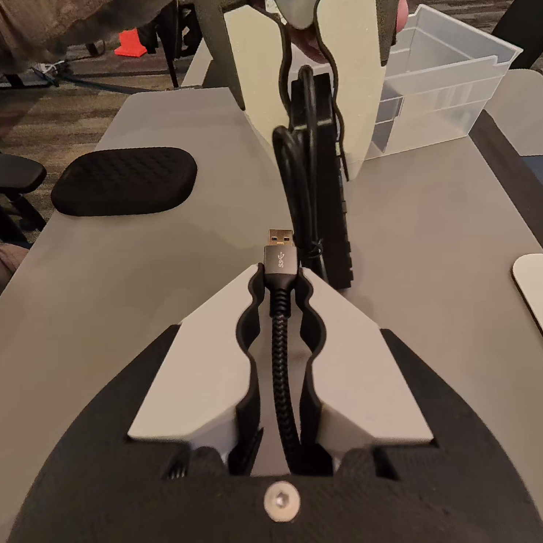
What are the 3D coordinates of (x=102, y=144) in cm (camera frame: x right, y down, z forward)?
(-27.3, -20.1, 51.0)

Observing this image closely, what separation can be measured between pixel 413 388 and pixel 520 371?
23.5 centimetres

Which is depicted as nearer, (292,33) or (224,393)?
(224,393)

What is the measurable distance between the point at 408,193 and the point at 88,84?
3.34 metres

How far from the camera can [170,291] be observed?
0.31 m

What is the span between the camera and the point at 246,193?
1.318 feet

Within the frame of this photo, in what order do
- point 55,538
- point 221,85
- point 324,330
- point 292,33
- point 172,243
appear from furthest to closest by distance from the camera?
point 221,85, point 172,243, point 292,33, point 324,330, point 55,538

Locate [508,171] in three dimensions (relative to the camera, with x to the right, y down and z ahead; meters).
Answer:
(0.306, -0.126, 0.386)

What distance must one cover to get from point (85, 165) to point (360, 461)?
1.659 ft

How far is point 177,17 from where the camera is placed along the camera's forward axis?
189.9 cm

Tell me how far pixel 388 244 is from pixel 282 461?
0.24 m

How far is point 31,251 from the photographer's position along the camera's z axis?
1.196 feet

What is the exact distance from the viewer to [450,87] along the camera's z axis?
0.37 metres

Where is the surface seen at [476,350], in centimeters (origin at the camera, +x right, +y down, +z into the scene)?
(17.6, 6.9, 24.2)

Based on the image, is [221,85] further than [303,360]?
Yes

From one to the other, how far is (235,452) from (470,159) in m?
0.46

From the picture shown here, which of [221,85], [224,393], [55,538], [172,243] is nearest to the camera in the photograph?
[55,538]

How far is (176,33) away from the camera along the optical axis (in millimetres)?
1938

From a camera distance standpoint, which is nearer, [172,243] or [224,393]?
[224,393]

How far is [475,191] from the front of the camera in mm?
367

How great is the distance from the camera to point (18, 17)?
25.5cm

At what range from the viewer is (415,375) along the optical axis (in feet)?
0.24

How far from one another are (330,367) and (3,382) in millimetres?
319
